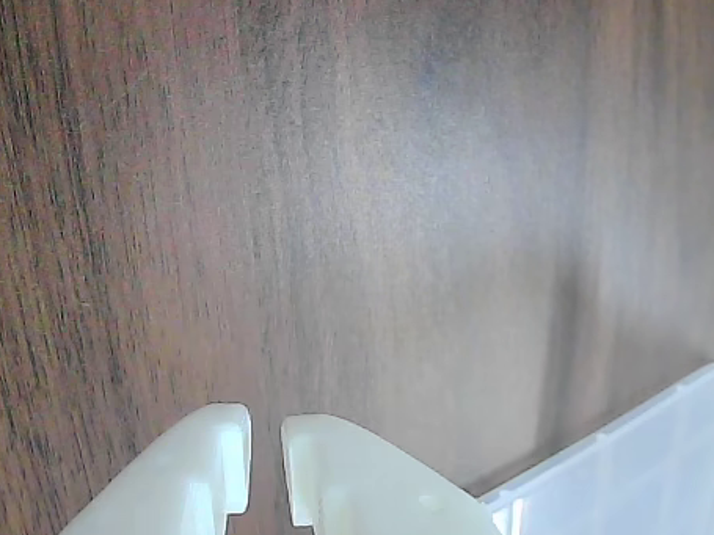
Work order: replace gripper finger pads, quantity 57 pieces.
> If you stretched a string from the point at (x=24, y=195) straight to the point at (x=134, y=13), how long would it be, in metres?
0.040 meters
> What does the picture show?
Two pale gripper fingers are over a brown wood-grain surface, with part of a white, grid-patterned object in the lower right corner.
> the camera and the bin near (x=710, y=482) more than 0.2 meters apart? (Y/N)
Y
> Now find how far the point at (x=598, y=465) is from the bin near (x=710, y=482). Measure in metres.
0.057 meters
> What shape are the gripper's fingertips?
Tapered with rounded tips
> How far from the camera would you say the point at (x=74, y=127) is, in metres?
0.158 meters
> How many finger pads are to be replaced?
The work order lists 57 pieces.
